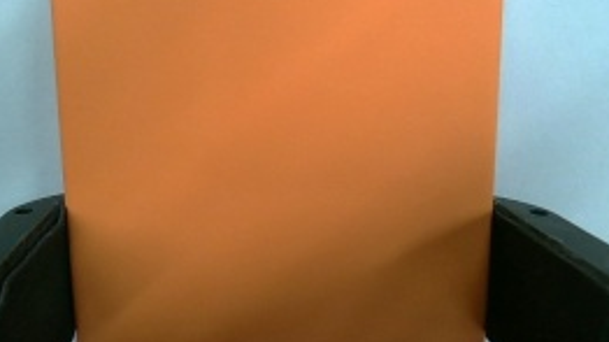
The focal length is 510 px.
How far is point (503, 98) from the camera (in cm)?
10.3
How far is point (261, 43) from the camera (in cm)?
7.9
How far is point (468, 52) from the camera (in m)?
0.080
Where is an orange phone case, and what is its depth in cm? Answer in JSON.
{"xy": [275, 73], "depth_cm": 8.0}
